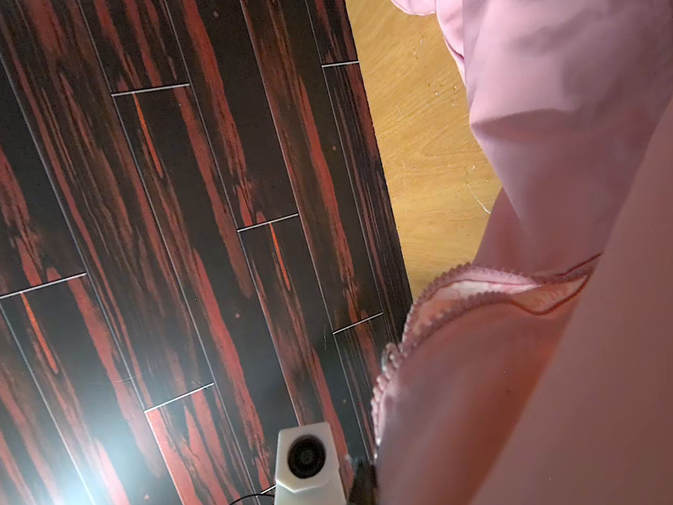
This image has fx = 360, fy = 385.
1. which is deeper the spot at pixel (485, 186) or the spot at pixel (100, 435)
The spot at pixel (100, 435)
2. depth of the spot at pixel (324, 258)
69.9 centimetres
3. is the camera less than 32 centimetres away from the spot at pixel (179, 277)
No
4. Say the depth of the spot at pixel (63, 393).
59.3 centimetres
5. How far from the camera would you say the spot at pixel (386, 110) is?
57.2 centimetres
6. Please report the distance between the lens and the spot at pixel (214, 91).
63.3 centimetres
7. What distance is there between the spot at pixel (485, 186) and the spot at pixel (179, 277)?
50.1 centimetres
